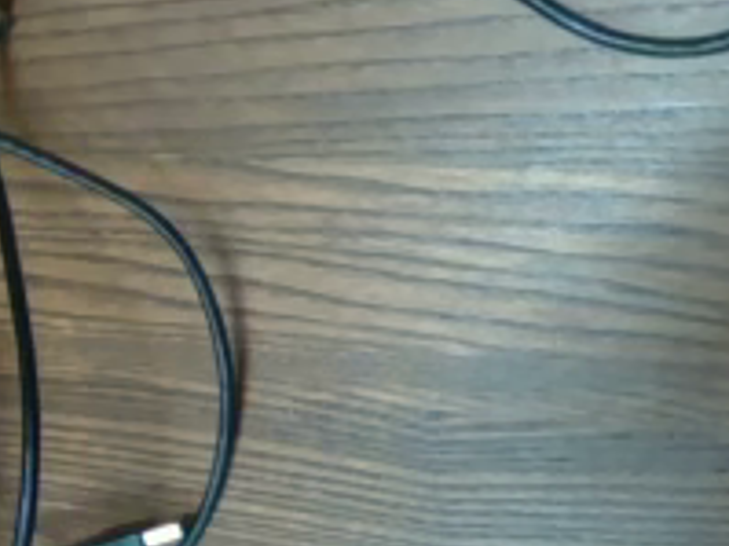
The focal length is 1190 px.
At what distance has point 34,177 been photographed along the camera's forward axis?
386 millimetres

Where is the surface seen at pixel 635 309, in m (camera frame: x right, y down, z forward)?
(0.076, 0.010, 0.330)

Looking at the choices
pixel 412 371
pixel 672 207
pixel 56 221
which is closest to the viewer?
pixel 672 207

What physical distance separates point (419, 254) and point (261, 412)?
7.3cm

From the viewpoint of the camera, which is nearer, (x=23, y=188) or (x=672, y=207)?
(x=672, y=207)

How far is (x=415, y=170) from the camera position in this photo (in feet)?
1.131

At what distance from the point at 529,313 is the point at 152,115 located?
13.0 centimetres

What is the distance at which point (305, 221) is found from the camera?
1.174ft

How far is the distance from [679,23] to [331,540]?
0.186 m

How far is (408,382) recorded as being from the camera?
1.164 ft

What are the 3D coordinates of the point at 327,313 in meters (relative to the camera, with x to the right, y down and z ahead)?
(-0.010, 0.012, 0.360)

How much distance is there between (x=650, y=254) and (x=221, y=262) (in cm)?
13.0

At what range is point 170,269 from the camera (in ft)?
1.230

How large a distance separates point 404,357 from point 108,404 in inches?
4.06

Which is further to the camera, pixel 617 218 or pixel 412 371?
pixel 412 371

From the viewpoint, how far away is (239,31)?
0.356 m

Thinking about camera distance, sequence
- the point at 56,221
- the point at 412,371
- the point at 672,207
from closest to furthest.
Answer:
the point at 672,207
the point at 412,371
the point at 56,221

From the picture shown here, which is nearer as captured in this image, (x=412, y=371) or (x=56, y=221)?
(x=412, y=371)

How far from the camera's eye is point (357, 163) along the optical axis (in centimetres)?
35.0

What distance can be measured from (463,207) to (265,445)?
0.099 m

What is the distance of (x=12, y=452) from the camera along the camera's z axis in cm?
40.5

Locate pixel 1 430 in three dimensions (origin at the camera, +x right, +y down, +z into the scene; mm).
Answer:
(-121, 53, 405)

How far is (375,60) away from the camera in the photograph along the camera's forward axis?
0.343 metres
